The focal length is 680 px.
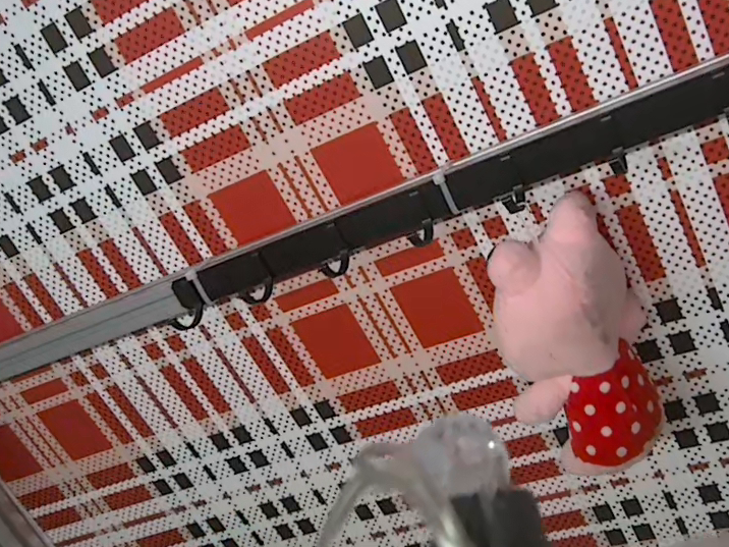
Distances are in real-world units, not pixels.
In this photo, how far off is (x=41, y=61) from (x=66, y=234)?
6.53 inches

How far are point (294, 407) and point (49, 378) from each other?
28.6 cm

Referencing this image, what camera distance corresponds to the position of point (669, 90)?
1.412 feet

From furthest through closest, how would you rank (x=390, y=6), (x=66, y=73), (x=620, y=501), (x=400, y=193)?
(x=620, y=501) > (x=66, y=73) > (x=400, y=193) > (x=390, y=6)

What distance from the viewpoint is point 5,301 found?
2.659 ft

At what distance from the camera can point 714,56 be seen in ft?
1.45

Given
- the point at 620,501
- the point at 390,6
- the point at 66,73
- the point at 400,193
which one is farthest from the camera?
the point at 620,501

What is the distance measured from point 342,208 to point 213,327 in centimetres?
22.6

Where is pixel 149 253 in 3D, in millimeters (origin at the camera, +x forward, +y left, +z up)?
(713, 201, 24)

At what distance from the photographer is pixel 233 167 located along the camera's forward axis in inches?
24.83

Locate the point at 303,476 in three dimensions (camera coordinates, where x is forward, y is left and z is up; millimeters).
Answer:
(818, 58, -202)

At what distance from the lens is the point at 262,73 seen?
57.2 cm

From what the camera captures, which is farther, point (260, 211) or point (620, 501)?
point (620, 501)

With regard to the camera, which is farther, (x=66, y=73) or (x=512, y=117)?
(x=66, y=73)

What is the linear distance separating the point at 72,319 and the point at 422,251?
0.37 meters

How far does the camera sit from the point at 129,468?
89.3cm

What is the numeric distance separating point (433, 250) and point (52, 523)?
651 millimetres

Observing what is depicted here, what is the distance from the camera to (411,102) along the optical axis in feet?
1.77

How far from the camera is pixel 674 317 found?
1.860 ft

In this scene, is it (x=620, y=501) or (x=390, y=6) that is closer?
(x=390, y=6)

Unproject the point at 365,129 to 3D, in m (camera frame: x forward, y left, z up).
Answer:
(0.567, -0.003, 0.113)

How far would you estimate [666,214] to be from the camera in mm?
519

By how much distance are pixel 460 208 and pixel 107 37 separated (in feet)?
1.09
